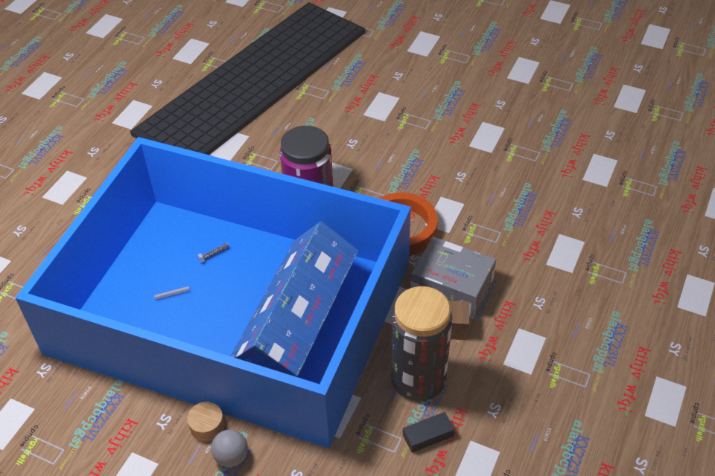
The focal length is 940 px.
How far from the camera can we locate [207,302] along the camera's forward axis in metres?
1.265

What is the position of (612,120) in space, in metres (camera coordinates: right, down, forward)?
(0.405, -0.186, 1.495)

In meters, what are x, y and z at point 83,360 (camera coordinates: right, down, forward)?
(-0.346, 0.155, 1.186)

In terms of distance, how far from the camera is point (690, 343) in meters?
1.212

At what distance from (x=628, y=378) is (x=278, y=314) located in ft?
1.457

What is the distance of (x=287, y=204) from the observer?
4.215 feet

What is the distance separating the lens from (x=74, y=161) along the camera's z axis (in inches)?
57.21

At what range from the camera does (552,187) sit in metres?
1.399

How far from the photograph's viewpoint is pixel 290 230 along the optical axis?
1.324 m

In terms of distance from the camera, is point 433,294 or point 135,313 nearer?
point 433,294

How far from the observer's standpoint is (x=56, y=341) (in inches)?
46.15

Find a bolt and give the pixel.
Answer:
(211,253)

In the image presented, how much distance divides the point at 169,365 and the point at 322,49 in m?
0.699

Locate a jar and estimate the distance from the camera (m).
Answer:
[421, 343], 1.062 m

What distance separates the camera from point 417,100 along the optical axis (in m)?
1.536

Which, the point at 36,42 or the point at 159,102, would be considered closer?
the point at 159,102

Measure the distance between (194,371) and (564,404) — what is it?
1.477 ft

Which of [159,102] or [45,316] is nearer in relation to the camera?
[45,316]

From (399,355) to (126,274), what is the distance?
0.427m
